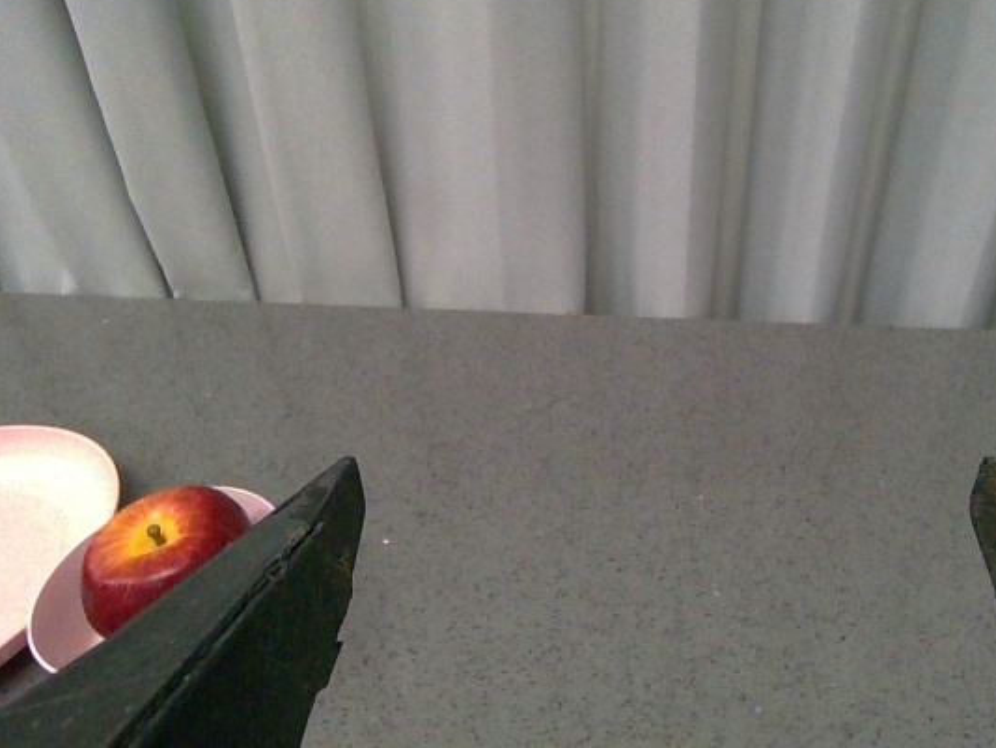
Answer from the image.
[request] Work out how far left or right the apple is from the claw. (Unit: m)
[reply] left by 0.214
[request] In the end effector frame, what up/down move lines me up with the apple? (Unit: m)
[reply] down by 0.204
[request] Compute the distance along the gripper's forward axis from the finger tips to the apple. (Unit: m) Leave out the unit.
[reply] 0.179
